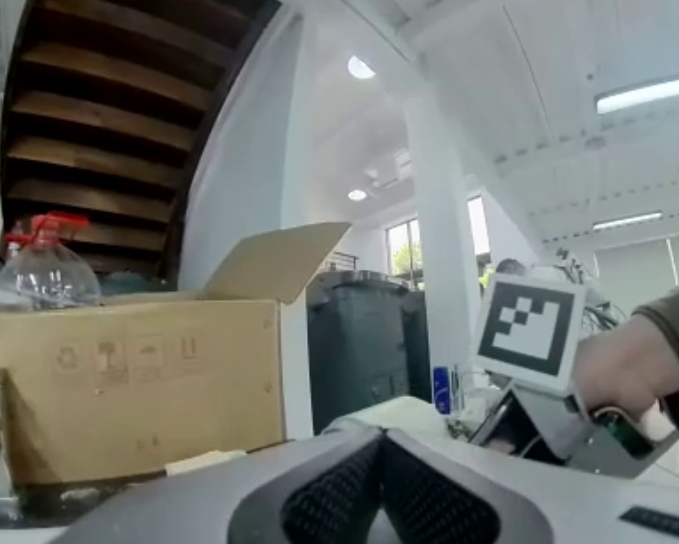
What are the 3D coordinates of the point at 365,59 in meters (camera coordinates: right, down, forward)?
(0.121, -1.330, 1.462)

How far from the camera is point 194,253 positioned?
1.885m

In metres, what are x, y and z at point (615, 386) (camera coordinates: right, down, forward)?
(0.179, 0.072, 0.110)

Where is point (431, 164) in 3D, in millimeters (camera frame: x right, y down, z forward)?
(534, -659, 1513)

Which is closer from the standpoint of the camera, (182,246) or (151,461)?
(151,461)

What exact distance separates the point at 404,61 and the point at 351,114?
1.397 m

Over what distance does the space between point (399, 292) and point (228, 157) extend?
4.235 ft

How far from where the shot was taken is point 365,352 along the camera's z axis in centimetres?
105.8

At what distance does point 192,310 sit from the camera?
1.365 feet

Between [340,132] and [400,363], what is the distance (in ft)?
9.165

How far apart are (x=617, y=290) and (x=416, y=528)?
6660mm

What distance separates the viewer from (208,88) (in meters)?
1.508

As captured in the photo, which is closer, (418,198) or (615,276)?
(418,198)

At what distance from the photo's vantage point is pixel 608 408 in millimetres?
111

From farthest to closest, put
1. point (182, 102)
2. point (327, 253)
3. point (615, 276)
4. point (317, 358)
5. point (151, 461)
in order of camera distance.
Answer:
1. point (615, 276)
2. point (182, 102)
3. point (317, 358)
4. point (327, 253)
5. point (151, 461)

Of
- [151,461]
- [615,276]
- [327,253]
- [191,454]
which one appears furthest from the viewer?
[615,276]

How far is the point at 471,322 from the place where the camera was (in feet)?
4.022

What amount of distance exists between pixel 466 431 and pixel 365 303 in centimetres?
63.9

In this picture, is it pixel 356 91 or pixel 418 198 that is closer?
pixel 418 198

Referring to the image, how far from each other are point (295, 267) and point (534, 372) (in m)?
0.553

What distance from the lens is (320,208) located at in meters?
4.491

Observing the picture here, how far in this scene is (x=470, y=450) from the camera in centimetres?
7.4

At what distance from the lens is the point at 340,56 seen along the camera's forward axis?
6.783 feet
